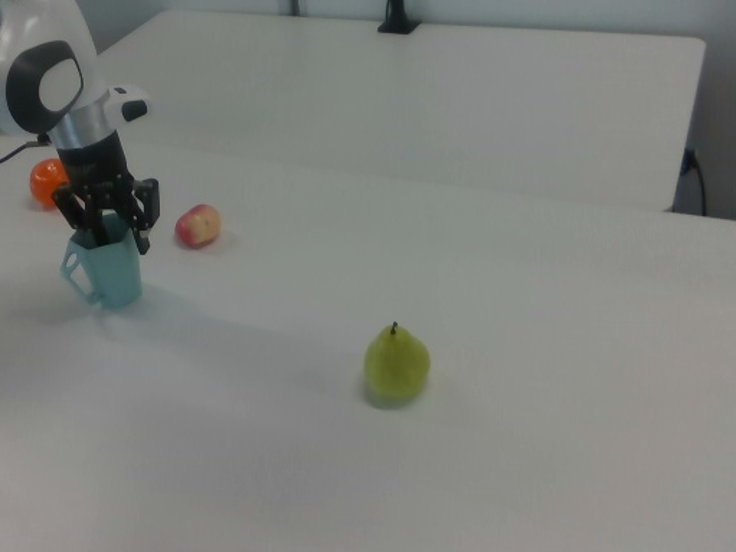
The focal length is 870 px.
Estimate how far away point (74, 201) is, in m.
1.121
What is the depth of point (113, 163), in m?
1.046
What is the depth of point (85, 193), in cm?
107.8
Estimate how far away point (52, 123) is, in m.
0.927
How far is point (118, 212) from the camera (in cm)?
108.6
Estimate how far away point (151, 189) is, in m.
1.071
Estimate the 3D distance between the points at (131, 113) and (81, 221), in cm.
17.6
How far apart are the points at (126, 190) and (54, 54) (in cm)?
21.6
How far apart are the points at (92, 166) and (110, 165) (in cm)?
2.1
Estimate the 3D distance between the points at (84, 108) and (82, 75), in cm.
3.8
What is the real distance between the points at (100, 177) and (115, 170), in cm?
2.2
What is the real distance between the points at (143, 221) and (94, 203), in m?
0.065
